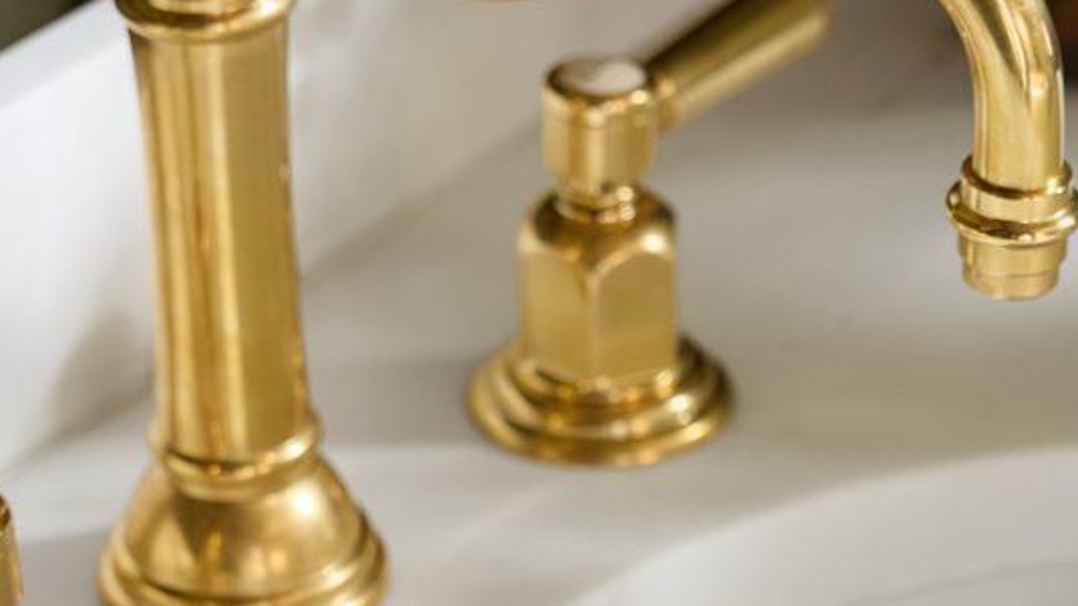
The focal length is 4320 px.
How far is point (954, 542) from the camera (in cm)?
91.1
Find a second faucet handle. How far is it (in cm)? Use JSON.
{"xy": [626, 244], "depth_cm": 90.1}
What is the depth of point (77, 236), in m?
0.90
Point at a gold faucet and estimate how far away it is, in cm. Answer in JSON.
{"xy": [224, 125], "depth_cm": 81.6}
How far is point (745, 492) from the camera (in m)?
0.90
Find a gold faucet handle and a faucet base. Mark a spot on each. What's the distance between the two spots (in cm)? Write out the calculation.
Gold faucet handle: at (674, 81), depth: about 90.8 cm
Faucet base: at (242, 562), depth: about 85.7 cm
Offset in the image plane: about 13.0 cm
Depth offset = 90.8 - 85.7 = 5.1 cm
Straight-line distance = sqrt(offset in the image plane^2 + depth offset^2) = sqrt(13.0^2 + 5.1^2) = 14.0 cm
